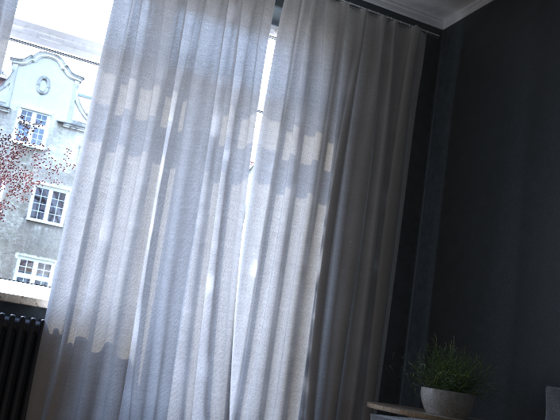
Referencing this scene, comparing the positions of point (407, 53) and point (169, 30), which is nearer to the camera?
point (169, 30)

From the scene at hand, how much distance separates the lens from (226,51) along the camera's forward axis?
3.73 m

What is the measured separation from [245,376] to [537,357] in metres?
1.38

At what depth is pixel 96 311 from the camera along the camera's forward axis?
3252mm

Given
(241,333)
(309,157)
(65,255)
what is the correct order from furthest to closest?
1. (309,157)
2. (241,333)
3. (65,255)

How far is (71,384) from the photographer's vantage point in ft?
10.5

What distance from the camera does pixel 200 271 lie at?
11.3 ft

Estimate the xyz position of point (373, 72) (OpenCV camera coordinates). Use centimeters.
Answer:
(54, -79, 407)

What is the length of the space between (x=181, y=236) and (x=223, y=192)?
34cm

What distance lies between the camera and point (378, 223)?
3927 mm

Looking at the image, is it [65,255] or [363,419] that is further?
[363,419]

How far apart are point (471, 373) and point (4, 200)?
7.70 feet

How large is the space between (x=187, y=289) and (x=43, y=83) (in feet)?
4.45

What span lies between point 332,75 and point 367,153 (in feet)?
1.59

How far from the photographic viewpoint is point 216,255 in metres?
3.51

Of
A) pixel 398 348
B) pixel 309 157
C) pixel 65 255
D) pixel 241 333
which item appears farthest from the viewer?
pixel 398 348

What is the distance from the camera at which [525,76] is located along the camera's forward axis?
12.3 feet

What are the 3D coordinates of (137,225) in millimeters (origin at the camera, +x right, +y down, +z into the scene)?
(-695, 77, 3398)

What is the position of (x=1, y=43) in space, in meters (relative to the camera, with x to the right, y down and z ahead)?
(-1.31, -0.78, 3.28)

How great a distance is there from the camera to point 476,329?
3640 millimetres

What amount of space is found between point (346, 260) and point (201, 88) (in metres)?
1.20

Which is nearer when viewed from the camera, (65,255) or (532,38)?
(65,255)

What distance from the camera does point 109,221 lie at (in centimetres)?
337
